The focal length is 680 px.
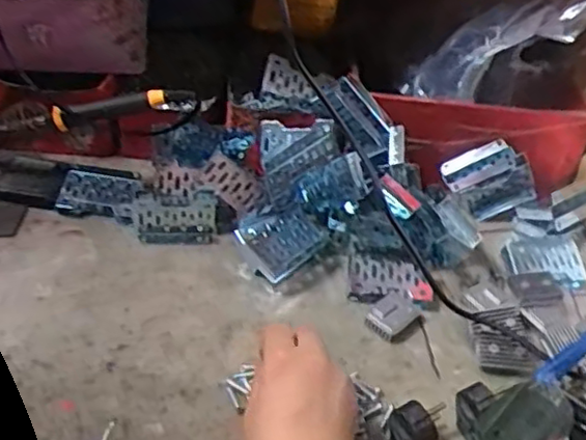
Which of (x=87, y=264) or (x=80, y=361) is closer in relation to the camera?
(x=80, y=361)

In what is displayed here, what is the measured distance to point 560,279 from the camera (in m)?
0.667

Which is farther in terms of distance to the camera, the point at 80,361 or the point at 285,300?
the point at 285,300

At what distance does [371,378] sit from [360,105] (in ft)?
0.904

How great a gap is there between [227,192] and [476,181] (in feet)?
0.871

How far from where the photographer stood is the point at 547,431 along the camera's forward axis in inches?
18.81

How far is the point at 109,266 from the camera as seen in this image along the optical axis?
0.620 m

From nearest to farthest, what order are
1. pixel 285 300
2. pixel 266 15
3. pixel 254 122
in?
pixel 285 300
pixel 254 122
pixel 266 15

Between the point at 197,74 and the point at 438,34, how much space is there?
283 mm

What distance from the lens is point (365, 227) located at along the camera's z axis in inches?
25.63

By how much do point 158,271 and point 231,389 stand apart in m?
0.145

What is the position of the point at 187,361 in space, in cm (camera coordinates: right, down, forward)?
(-8.4, 11.3, 54.6)

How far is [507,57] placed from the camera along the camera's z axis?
2.315ft

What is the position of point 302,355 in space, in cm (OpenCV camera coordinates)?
(0.6, 9.1, 45.6)

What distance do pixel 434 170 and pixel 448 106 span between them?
0.262ft

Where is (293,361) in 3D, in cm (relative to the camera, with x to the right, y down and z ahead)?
(0.0, 9.3, 44.9)

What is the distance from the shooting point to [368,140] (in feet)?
2.259

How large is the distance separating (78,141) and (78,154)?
0.017 metres

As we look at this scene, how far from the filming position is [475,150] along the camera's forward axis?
2.380 feet

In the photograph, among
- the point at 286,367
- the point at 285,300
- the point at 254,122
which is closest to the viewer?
the point at 286,367

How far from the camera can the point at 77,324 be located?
56.4 cm

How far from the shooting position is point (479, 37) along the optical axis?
623mm

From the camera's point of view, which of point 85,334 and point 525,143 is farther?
point 525,143
